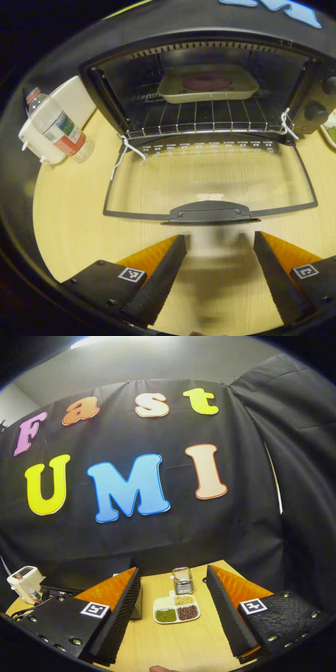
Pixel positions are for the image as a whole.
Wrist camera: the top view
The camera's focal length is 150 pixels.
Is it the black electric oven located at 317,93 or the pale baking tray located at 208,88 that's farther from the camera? pale baking tray
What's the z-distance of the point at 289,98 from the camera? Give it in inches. 5.1
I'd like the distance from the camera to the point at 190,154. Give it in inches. 9.0
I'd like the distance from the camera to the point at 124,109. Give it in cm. 21.1
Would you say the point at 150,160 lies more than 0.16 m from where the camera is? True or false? True
